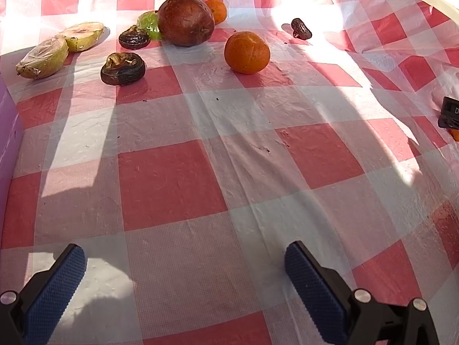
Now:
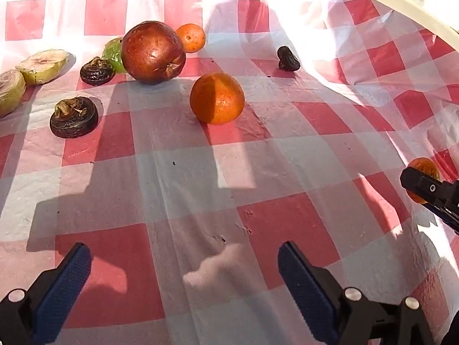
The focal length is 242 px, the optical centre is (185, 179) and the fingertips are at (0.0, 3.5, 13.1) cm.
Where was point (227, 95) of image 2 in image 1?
[256, 47]
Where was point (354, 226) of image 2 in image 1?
[373, 152]
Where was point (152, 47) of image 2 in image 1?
[188, 13]
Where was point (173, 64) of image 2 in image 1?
[205, 29]
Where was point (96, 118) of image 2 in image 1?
[144, 69]
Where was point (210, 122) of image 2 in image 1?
[243, 71]
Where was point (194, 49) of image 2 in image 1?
[217, 21]
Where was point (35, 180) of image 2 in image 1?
[90, 117]
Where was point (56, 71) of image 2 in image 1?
[95, 39]
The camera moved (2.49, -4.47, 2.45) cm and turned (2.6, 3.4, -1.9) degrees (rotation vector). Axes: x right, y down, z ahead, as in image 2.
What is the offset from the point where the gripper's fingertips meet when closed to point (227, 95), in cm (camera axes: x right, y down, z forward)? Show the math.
Same point in image 1: (256, 47)
Lens distortion: too large to triangulate
Estimated depth ≈ 17.3 cm
Right of the camera ≈ 3.1 cm
Down from the camera ≈ -6.3 cm
Offset = (right, down, depth) - fingertips = (3.1, -6.3, 17.3) - (0.0, 3.5, 13.1) = (3.1, -9.8, 4.2) cm
Would closing now pinch that exact spot? no
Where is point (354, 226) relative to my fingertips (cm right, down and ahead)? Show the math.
Same point in image 1: (373, 152)
Lens distortion: too large to triangulate
Estimated depth ≈ 14.3 cm
Right of the camera ≈ 12.3 cm
Down from the camera ≈ 3.4 cm
Offset = (right, down, depth) - fingertips = (12.3, 3.4, 14.3) - (0.0, 3.5, 13.1) = (12.3, -0.1, 1.2) cm
Would closing now pinch that exact spot? no
